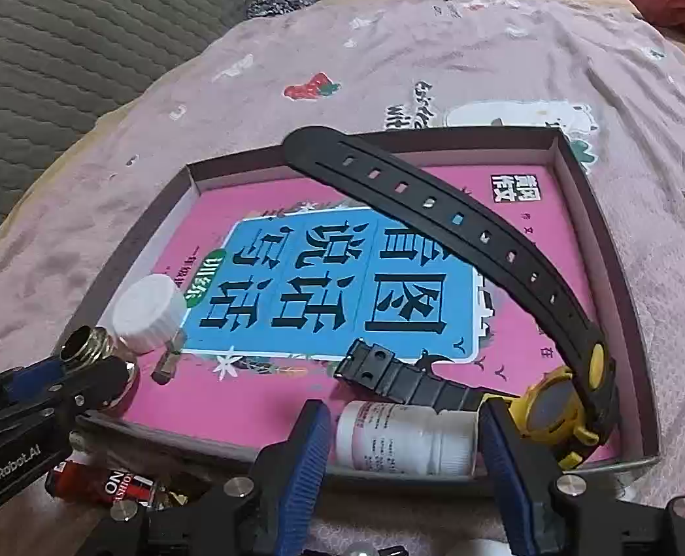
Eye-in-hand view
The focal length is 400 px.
Quick one: depth of the surface at (589, 185)? Give it in centimeters. Round it. Reply in plain English. Looking through the camera, the surface at (589, 185) is about 18 cm away.
Assess if the surface at (186, 87) is at a larger distance from the camera than the surface at (612, 278). Yes.
What depth does the camera see the long perforated strap located at (506, 253) at? Give it in centimeters. Round it. Reply in plain English. In camera coordinates, the long perforated strap located at (506, 253) has a depth of 9 cm.
How much distance separates the camera from the white plastic pill bottle located at (408, 437)? Give it in centimeters. Round it. Reply in plain English. The image puts the white plastic pill bottle located at (408, 437) at a depth of 12 cm.
Would the surface at (354, 240) be more than 59 cm from the camera in this shot? No.
Which one's nearer, the surface at (580, 66) or the surface at (378, 278)? Reply in plain English. Between the surface at (378, 278) and the surface at (580, 66), the nearer to the camera turns out to be the surface at (378, 278).
